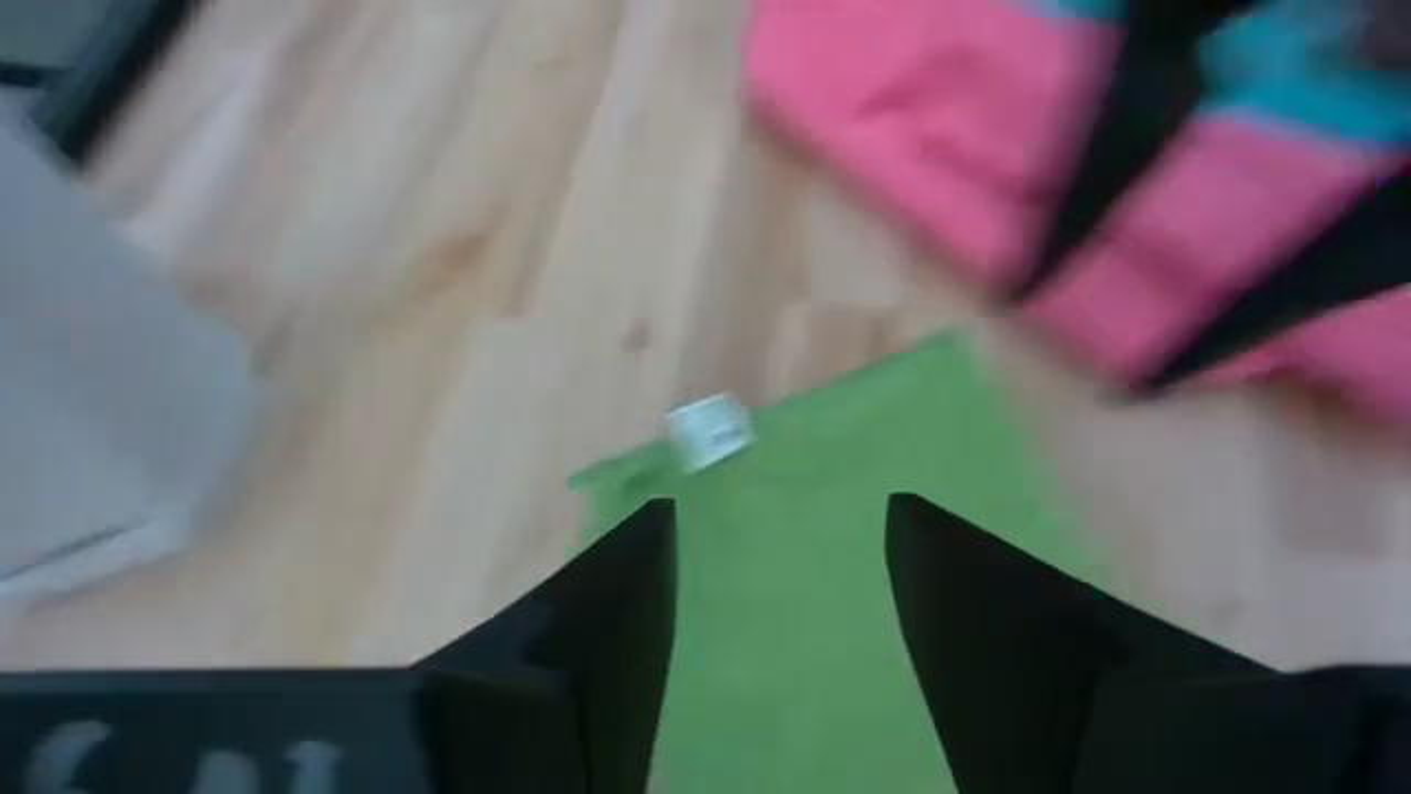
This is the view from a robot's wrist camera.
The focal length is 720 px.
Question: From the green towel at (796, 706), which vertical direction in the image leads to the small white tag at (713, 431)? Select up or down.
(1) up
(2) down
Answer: (1)

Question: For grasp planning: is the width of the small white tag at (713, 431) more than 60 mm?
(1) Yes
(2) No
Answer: (2)

